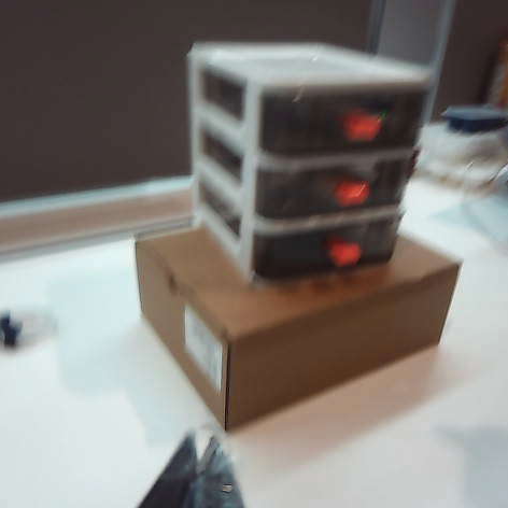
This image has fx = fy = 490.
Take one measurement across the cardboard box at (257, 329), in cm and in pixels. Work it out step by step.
Real span ≈ 26.6 cm
Edges: (152, 325), (438, 337)
Span in the image = √((438 − 152)² + (337 − 325)²) = 286 px
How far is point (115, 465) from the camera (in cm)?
33.1
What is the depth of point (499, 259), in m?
0.620
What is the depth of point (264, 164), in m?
0.328
